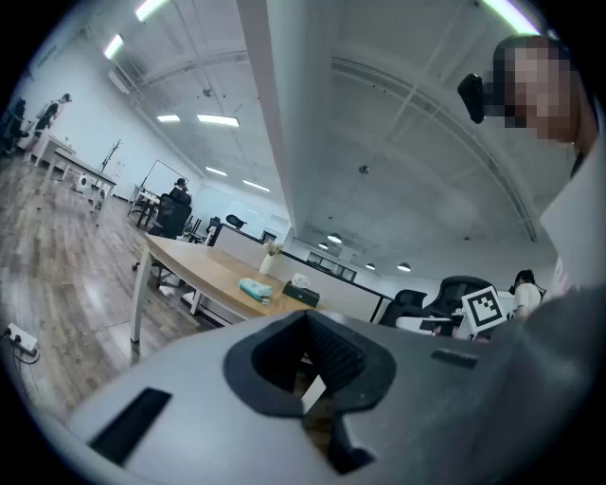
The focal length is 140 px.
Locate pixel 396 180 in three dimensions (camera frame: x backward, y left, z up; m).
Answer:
(-2.871, -2.184, 1.412)

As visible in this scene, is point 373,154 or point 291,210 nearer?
point 373,154

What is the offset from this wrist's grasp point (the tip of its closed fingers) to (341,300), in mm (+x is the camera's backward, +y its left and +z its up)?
(-1194, -360, -538)

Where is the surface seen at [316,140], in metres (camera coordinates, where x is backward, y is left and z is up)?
(-2.447, -0.257, 1.949)

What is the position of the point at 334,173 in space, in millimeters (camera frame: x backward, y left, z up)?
(-3641, -851, 1819)

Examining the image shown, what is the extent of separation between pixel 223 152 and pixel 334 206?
432.6 centimetres

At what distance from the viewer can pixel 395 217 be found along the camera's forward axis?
156.44 inches

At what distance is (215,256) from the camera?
994mm

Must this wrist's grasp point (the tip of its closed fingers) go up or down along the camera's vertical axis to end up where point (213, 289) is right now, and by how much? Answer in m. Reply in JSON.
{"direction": "down", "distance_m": 0.156}

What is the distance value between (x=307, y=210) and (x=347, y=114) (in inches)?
148.87

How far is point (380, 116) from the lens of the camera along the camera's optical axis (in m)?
1.781

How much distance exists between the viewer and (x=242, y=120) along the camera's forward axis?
2657 millimetres

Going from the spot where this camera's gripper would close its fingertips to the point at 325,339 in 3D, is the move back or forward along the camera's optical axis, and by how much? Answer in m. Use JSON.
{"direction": "back", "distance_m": 0.027}

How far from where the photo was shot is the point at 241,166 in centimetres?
453.8

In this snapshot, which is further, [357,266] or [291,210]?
[357,266]

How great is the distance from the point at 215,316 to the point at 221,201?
5248mm

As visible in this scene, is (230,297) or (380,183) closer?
(230,297)

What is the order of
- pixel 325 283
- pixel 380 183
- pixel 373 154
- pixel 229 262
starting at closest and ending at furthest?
pixel 229 262 < pixel 325 283 < pixel 373 154 < pixel 380 183

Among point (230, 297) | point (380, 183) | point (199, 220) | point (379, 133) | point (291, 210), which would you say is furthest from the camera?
point (199, 220)

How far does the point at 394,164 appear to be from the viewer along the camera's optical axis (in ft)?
8.312

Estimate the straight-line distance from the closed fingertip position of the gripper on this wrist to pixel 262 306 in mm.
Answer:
559

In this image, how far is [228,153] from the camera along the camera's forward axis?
13.182 feet

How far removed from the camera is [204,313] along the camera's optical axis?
121.3 centimetres

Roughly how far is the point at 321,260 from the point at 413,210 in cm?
448.6

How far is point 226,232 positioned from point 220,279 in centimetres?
86.8

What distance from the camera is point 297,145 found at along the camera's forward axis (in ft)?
6.226

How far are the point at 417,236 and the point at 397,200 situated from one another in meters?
1.851
